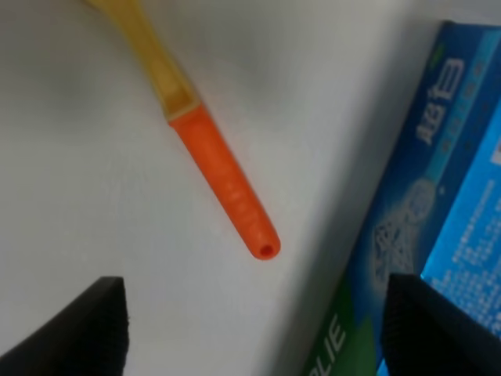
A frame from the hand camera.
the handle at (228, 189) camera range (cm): 19.3
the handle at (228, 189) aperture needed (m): 0.014
